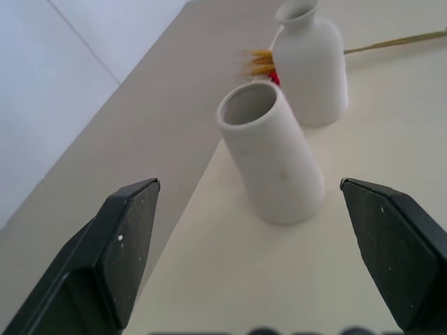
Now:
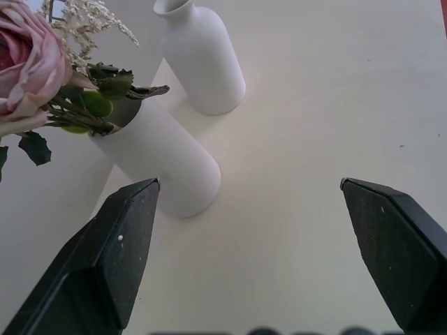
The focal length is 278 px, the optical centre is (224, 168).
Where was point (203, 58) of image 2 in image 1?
[315, 67]
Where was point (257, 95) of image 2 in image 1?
[360, 110]
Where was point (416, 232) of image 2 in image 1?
on the gripper
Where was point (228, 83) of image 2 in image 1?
[333, 94]
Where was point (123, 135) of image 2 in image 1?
[252, 127]
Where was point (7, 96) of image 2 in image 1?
moved
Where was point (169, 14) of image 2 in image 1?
[289, 22]
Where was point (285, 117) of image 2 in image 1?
[395, 132]
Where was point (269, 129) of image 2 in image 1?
[376, 143]
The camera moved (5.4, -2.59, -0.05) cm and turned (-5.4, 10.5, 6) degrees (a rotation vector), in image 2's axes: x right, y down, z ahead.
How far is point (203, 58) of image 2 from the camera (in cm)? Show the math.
Same point in image 1: (315, 67)
Lens distortion: small
Without the rotation = (315, 67) rotated by (5.4, -10.5, -6) degrees = (252, 34)
Parallax in x = 252 - 203 = 49 px
Pixels from centre = 252 - 224 = 28 px
Depth = (focal length × move right - pixels from centre × move ahead) / parallax = (278 × 5.4 - 28 × (-0.05)) / 49 = (1501.2 - (-1.4)) / 49 = 1502.6 / 49 = 30.7 cm
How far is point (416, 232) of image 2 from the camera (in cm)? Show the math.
Same point in image 1: it moves with the camera, so can't triangulate
Depth by eye ≈ 6.3 cm
